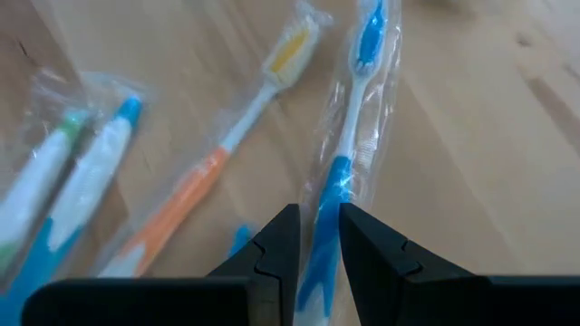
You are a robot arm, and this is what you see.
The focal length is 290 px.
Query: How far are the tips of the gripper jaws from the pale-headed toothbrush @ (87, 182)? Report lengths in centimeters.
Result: 10.0
